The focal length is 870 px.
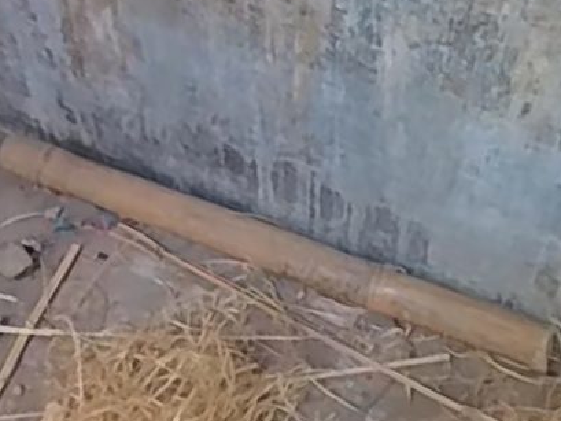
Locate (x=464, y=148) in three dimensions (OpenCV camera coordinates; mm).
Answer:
(215, -72, 1003)

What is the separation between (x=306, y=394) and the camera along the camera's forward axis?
3.676ft

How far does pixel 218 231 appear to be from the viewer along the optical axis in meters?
1.30

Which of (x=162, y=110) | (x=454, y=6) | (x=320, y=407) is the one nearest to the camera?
(x=454, y=6)

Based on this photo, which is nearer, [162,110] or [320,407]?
[320,407]

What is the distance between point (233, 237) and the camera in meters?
1.28

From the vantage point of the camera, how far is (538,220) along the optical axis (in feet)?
3.37

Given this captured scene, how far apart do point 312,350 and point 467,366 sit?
0.21 metres

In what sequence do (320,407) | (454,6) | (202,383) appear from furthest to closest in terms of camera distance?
(320,407), (202,383), (454,6)

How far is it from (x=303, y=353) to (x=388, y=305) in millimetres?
131

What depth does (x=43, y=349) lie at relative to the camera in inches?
47.11

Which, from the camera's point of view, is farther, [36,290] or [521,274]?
[36,290]

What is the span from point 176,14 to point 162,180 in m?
0.32

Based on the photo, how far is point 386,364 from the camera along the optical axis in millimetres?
1157

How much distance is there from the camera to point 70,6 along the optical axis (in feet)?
3.90

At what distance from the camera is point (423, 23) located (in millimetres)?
913

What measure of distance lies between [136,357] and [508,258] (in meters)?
0.48

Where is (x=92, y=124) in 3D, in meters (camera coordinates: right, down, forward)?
(-0.291, -0.134, 1.362)

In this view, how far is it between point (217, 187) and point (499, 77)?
53.5cm

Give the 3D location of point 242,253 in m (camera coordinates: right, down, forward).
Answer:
(-0.057, 0.063, 1.290)

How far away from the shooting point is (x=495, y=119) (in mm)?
953

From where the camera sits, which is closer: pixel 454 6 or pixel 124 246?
pixel 454 6

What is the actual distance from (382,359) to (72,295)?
0.45m
